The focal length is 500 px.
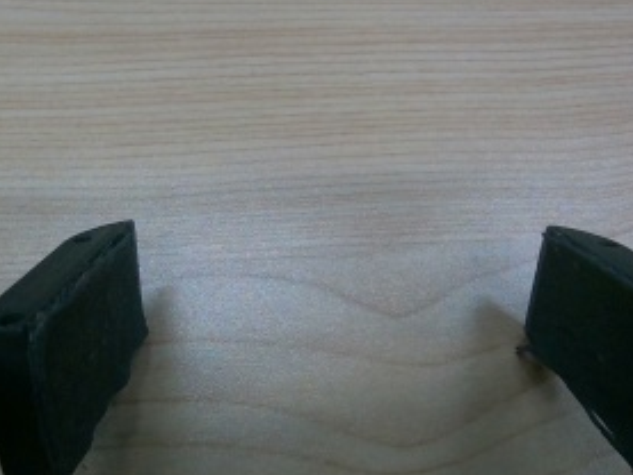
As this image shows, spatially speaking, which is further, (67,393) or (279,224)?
(279,224)

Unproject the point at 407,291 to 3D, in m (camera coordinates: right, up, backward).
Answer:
(0.021, -0.012, -0.114)

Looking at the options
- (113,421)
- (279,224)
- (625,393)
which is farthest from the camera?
(279,224)

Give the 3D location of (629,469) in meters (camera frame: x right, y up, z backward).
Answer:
(0.062, -0.046, -0.100)

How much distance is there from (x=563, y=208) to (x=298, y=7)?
93 millimetres

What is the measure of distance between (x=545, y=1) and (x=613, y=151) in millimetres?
55

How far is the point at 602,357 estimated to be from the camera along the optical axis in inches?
2.79

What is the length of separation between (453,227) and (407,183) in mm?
15

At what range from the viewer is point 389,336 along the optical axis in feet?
0.36

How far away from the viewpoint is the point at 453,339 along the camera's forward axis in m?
0.11

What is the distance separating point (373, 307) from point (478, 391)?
0.091 ft

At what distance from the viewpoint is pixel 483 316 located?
0.11 m

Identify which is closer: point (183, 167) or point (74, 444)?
point (74, 444)

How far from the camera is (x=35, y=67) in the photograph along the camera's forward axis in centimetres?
13.6

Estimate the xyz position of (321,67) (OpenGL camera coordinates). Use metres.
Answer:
(0.001, 0.047, -0.138)

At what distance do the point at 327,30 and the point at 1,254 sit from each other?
0.344ft

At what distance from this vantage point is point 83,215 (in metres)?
0.12

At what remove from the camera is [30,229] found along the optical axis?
0.12 metres

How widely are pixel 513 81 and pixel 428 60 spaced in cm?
2.3

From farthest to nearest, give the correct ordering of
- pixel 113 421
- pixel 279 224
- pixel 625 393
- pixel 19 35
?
pixel 19 35, pixel 279 224, pixel 113 421, pixel 625 393

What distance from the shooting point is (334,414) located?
0.10 metres

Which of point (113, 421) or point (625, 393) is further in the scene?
point (113, 421)

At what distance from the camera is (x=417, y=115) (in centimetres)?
13.1
